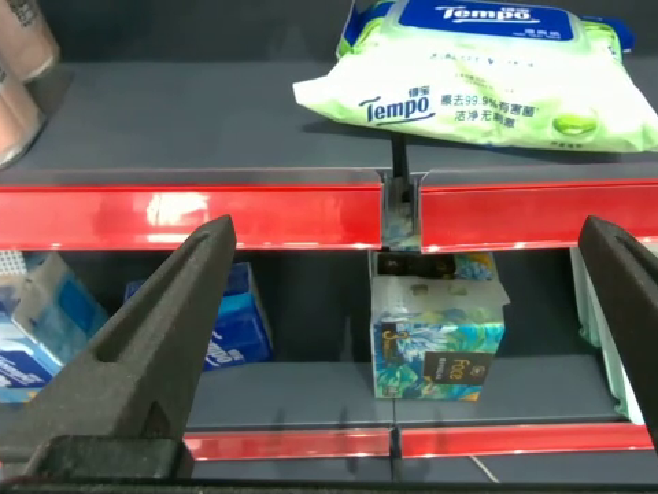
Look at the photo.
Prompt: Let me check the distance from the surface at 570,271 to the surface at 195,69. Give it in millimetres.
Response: 618 millimetres

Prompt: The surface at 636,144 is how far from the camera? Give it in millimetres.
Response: 222 millimetres

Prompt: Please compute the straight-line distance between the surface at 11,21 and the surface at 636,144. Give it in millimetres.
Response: 394 millimetres

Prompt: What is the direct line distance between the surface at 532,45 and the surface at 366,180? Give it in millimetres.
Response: 115 millimetres

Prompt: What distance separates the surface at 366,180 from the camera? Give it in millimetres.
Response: 261 millimetres

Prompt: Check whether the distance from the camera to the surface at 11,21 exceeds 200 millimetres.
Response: yep

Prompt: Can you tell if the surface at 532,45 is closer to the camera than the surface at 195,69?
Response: yep

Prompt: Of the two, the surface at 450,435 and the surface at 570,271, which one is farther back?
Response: the surface at 570,271

